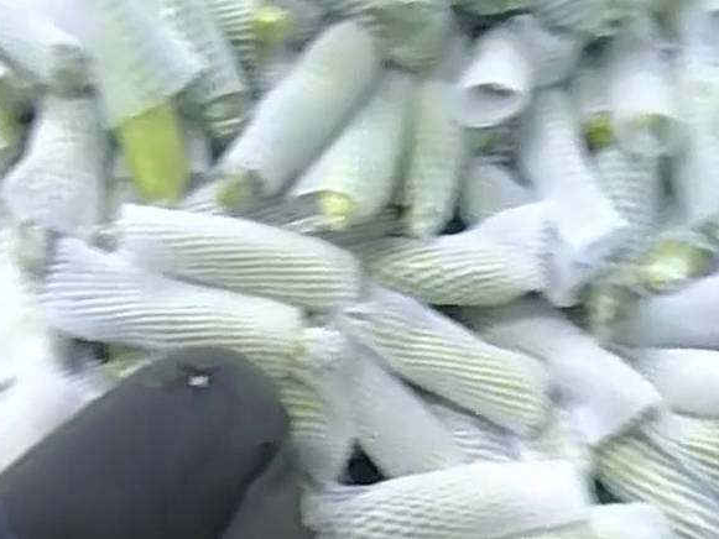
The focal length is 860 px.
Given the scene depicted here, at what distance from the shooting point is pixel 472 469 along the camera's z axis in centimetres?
75.1

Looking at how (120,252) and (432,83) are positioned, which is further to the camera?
(432,83)

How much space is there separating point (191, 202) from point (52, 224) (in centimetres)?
12.9

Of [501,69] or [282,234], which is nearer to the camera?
[282,234]

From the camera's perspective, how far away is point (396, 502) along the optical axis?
2.421ft

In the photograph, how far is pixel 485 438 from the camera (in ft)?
2.67

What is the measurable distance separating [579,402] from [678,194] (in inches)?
9.95

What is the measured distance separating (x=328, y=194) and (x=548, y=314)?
0.823ft

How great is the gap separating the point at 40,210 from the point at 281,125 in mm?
232

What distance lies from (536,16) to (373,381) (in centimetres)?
41.3

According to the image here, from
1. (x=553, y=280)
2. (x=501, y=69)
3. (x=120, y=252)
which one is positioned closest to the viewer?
(x=120, y=252)

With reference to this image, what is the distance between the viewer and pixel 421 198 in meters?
0.84

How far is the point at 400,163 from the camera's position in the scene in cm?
85.0

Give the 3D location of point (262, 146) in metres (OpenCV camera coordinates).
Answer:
(-0.090, -0.115, 0.803)

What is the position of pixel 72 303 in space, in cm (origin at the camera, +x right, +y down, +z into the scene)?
(-24.7, 2.9, 73.5)

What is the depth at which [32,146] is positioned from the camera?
0.78m

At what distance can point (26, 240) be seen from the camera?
2.441 ft

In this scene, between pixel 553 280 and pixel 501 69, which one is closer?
pixel 553 280

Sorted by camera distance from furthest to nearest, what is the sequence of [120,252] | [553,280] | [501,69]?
[501,69] > [553,280] > [120,252]

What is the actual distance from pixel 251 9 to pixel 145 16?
10.5 cm

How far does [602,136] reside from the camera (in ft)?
2.93

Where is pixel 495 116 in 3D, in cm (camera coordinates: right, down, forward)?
(13.5, -15.2, 85.5)

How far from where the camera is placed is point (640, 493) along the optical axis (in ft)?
2.58
